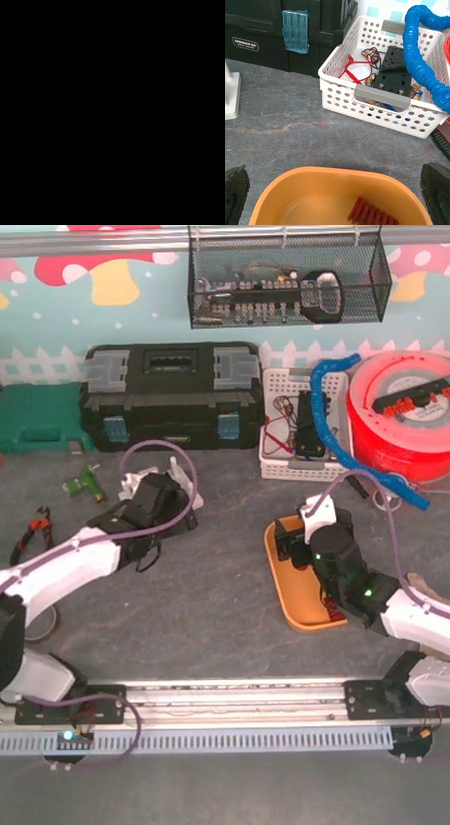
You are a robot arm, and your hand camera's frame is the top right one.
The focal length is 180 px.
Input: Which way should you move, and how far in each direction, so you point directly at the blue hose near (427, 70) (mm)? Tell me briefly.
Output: The move is 138 mm right and 9 mm up.
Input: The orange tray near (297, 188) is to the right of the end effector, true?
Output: No
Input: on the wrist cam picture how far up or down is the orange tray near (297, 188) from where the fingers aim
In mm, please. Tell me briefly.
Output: That's 96 mm down, gripper frame.
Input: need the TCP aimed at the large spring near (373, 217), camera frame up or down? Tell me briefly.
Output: I'd say down.
